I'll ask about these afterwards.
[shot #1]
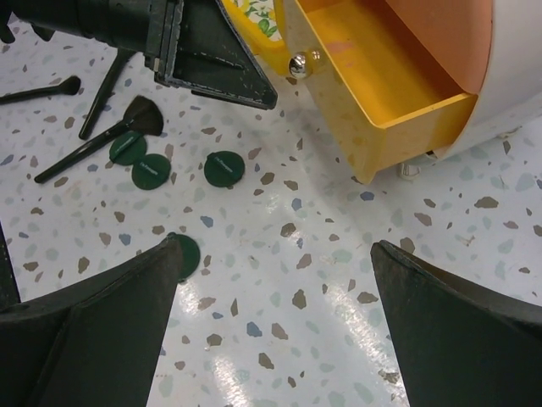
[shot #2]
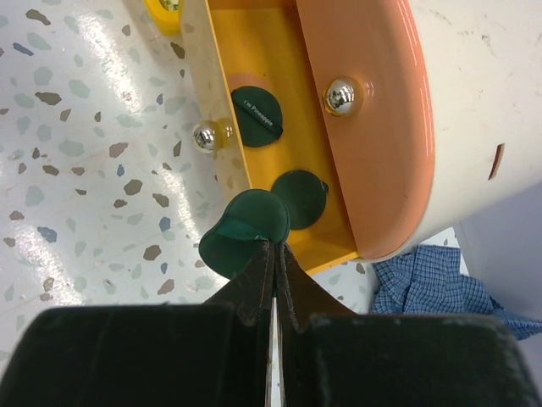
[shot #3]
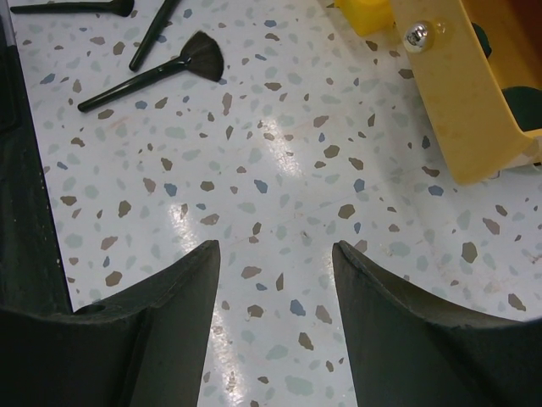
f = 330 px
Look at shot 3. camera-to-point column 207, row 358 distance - 326mm
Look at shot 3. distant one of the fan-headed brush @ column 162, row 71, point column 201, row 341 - the fan-headed brush @ column 162, row 71
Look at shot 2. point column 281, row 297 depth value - 85mm
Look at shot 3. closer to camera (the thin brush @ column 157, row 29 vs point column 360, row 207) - point column 360, row 207
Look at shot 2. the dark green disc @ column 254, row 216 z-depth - 150mm
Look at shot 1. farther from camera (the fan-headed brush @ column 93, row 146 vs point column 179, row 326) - the fan-headed brush @ column 93, row 146
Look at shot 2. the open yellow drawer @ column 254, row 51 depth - 283mm
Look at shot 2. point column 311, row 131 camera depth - 305mm
